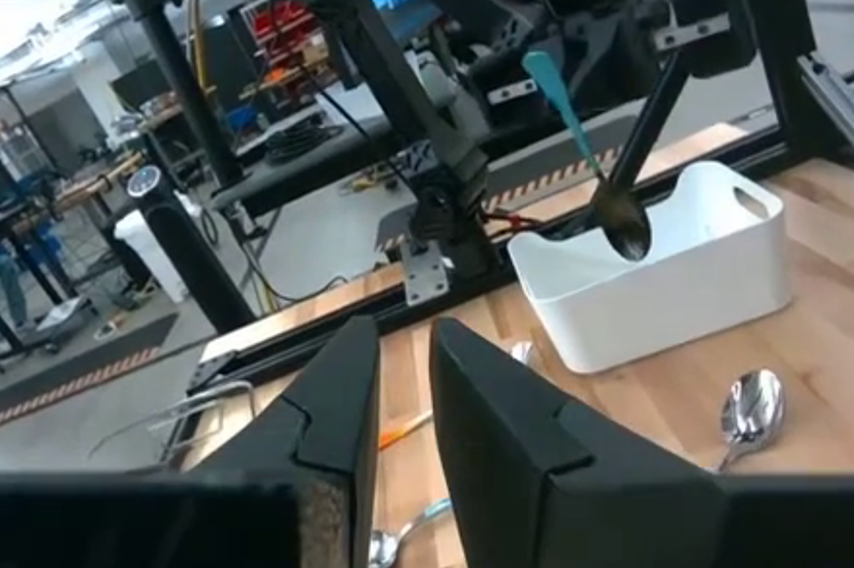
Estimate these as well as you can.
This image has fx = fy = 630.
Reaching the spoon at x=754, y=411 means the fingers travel 24.1 cm to the right, 18.1 cm down and 22.9 cm forward.
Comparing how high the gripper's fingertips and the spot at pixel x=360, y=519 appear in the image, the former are higher.
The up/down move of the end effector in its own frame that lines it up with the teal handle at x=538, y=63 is 2.0 cm up.
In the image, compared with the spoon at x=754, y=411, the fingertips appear higher.
